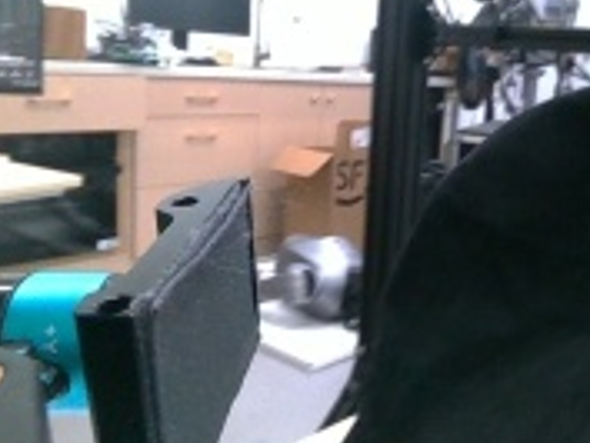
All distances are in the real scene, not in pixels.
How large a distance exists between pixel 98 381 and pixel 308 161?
315.5cm

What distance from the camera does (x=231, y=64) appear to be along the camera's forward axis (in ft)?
11.587

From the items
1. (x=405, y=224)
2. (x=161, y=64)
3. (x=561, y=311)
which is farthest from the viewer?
(x=161, y=64)

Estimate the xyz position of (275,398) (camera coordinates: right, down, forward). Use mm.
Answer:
(-48, 497, 2093)

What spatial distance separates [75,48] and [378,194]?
1.688 meters

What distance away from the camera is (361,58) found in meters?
4.061

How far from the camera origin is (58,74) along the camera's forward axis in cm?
263.6

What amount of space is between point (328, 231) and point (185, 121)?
2.514 ft

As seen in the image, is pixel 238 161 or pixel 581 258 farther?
pixel 238 161

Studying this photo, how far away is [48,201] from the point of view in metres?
2.812

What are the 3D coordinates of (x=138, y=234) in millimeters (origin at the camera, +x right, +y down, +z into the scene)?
(-610, 50, 3025)

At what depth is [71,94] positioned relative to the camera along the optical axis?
105.65 inches

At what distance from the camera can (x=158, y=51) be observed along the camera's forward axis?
10.108 feet

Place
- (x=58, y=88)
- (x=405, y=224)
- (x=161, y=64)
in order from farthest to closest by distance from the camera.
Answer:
(x=161, y=64)
(x=58, y=88)
(x=405, y=224)

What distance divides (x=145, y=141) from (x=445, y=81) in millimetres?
1939

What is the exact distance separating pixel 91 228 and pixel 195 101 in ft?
2.125

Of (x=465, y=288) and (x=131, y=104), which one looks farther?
(x=131, y=104)

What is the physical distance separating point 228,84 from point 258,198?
20.65 inches

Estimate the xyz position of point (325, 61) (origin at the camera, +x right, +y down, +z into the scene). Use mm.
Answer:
(171, -871, 3932)

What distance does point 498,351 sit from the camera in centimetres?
21.8

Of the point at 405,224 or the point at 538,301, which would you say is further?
the point at 405,224

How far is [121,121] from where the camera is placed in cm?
284.2

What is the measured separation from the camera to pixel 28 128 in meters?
2.607
